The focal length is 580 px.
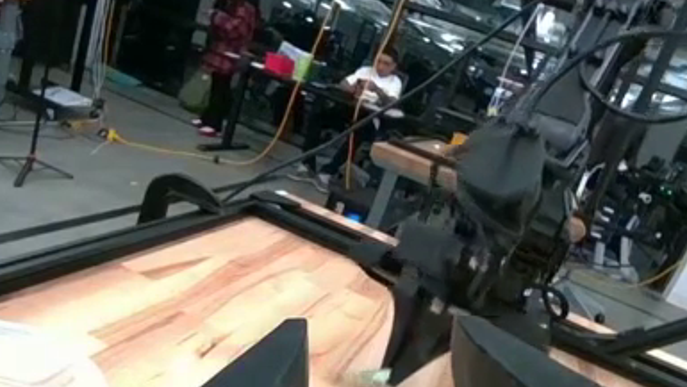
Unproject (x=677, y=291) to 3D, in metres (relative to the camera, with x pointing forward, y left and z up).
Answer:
(3.783, -2.202, -0.650)

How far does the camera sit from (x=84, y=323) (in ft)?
1.403

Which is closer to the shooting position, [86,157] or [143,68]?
[86,157]

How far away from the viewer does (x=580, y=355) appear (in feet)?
2.393

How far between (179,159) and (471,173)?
13.607ft

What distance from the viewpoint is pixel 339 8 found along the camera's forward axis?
15.015ft

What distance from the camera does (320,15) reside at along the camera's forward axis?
15.090 ft

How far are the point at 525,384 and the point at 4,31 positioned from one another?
4135 mm

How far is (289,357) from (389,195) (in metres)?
2.093

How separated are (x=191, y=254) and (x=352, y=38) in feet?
13.592

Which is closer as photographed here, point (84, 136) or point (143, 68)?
point (84, 136)

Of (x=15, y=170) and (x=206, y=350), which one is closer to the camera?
(x=206, y=350)

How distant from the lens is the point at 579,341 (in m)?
0.732

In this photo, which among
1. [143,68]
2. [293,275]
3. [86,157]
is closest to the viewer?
[293,275]

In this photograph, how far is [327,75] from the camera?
437.8 centimetres

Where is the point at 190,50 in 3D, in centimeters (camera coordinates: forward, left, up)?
(486.9, 127.3, 117.2)

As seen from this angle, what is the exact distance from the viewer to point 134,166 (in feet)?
12.883

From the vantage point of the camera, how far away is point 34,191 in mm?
2947

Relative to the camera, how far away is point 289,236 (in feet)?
2.643

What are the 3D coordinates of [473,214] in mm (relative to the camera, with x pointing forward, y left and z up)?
(422, -94, -16)

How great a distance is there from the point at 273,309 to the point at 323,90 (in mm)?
3807

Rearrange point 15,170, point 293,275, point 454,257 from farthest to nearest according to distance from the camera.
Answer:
point 15,170, point 293,275, point 454,257

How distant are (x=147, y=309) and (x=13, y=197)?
2753 millimetres
